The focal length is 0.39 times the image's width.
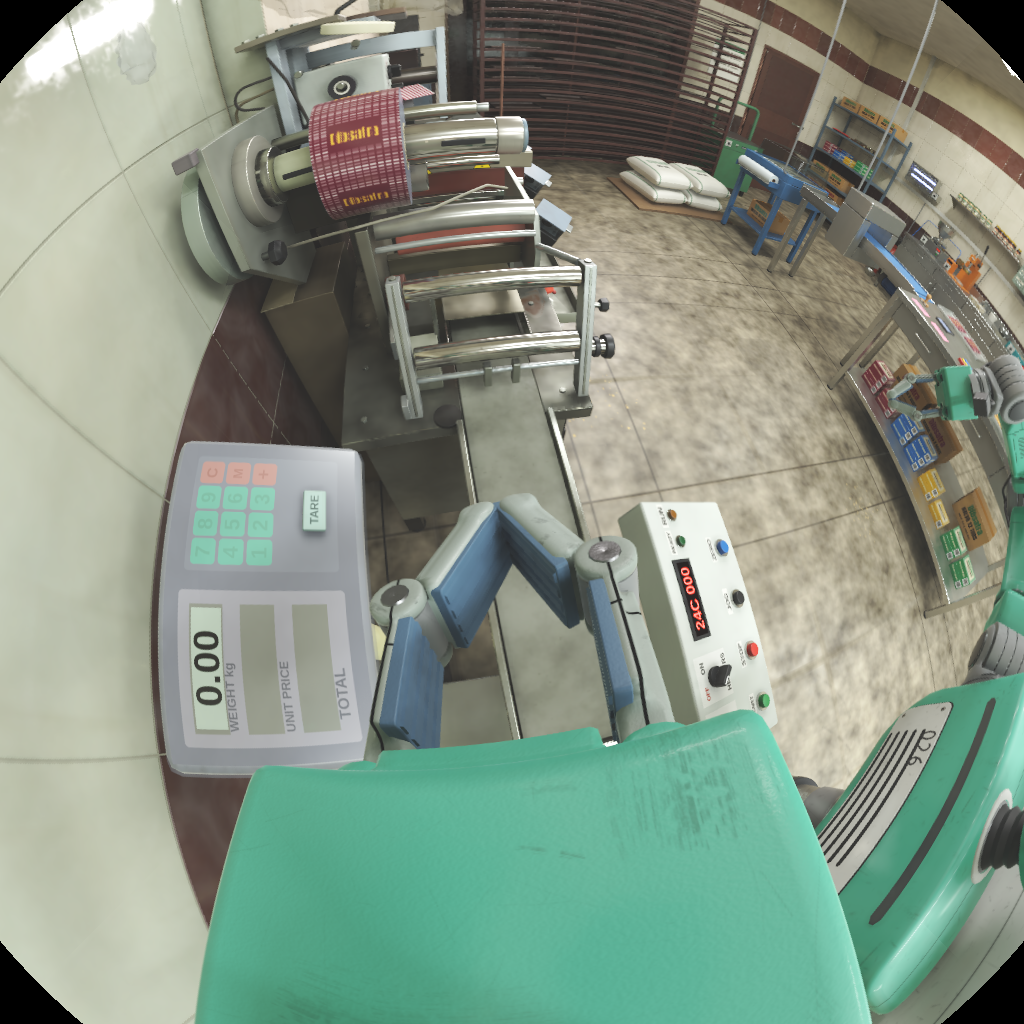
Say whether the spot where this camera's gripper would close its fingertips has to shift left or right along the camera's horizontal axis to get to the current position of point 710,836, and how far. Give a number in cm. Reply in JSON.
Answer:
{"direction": "right", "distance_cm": 2.1}

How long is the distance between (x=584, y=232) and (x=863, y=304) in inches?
116.29

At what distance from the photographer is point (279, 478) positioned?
1.107 feet

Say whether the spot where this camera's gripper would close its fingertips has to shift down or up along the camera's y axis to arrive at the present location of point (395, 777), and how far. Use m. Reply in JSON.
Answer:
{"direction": "down", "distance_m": 0.023}

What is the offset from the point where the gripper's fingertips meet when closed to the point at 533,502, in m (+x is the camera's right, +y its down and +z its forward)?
(0.009, -0.012, -0.006)

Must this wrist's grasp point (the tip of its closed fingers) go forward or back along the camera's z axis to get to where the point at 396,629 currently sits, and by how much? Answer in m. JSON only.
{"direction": "back", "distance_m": 0.040}

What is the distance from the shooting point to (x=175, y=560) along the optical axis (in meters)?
0.258

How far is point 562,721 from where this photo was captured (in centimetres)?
55.4

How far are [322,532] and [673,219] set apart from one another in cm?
379.4

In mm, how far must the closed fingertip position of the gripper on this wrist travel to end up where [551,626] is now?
520

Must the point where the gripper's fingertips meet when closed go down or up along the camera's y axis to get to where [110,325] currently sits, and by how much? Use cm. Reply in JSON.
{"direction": "up", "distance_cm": 24.7}

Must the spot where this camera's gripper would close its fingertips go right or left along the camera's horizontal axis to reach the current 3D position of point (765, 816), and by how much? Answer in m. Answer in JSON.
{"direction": "right", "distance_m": 0.027}

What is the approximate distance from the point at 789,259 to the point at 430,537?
12.670ft

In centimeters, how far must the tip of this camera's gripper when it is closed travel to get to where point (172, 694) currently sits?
31.0

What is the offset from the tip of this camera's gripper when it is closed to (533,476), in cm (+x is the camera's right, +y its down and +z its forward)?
(4.1, -7.3, 59.1)

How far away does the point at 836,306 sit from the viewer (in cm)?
238.7

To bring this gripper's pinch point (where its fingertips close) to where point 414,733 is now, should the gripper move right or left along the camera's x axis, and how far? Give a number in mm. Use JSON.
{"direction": "left", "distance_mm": 17}

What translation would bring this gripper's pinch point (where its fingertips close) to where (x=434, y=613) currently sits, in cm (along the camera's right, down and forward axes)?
(-1.8, 1.6, -2.7)

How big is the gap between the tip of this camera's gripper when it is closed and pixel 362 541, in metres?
0.272

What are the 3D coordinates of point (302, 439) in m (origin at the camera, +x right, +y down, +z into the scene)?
(-0.581, -0.201, 1.003)
